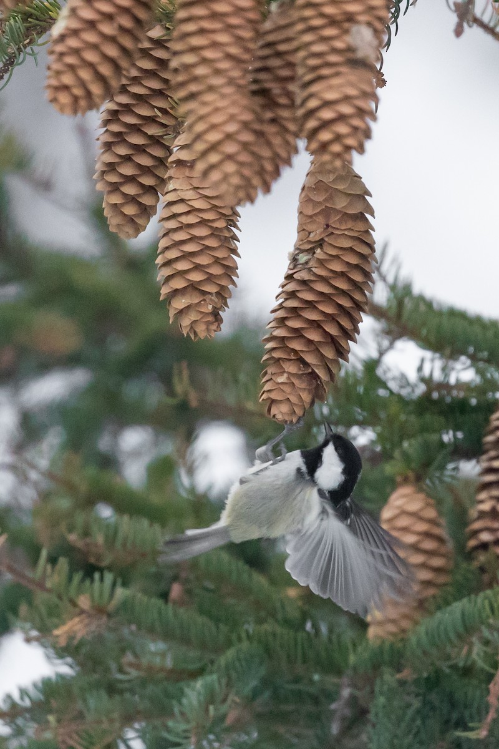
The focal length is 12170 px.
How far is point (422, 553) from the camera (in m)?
6.132
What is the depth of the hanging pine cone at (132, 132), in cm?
572.5
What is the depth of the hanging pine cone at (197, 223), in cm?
571.8
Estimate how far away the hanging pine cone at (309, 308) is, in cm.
572.0
